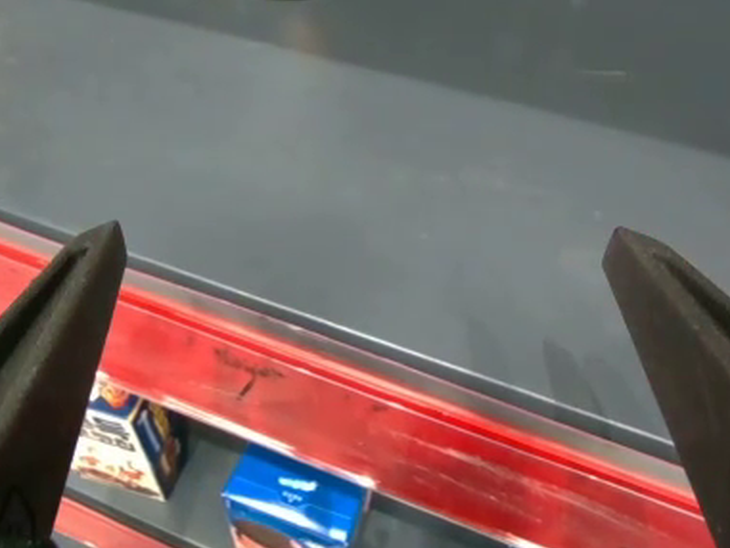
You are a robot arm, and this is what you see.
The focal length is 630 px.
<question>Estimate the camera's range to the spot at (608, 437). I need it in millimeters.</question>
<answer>172 millimeters</answer>
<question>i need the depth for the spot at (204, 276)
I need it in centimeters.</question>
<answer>19.2 centimeters</answer>
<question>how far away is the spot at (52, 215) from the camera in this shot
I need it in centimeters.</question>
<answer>20.1 centimeters</answer>
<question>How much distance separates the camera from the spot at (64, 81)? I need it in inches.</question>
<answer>9.7 inches</answer>
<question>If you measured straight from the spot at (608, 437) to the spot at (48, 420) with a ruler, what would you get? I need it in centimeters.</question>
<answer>14.0 centimeters</answer>
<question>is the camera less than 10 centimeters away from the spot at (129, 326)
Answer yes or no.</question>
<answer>no</answer>
